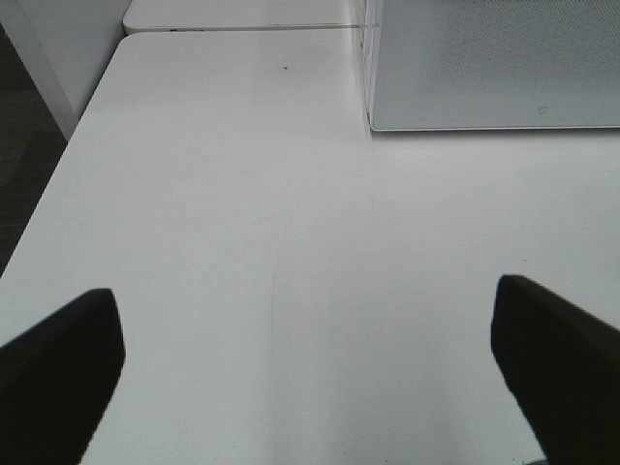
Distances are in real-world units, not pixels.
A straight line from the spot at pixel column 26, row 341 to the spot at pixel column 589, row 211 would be 48.6cm long.
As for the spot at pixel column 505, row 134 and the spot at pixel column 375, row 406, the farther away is the spot at pixel column 505, row 134.
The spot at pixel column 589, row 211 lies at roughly 45.7cm from the camera.
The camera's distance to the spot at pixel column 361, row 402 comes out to 35.1cm.
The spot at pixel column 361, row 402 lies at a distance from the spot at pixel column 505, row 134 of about 34.0cm.
